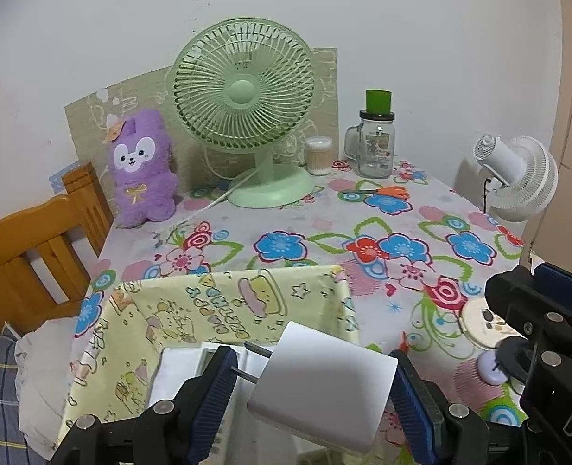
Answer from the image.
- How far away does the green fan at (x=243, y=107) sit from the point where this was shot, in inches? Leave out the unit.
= 14.5
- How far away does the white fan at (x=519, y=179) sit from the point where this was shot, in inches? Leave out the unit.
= 24.3
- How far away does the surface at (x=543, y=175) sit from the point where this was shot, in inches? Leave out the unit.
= 21.0
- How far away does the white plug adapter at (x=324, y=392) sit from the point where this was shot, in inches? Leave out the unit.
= 3.3
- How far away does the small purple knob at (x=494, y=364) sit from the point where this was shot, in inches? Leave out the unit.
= 7.8
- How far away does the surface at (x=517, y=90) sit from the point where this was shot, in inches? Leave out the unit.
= 26.6
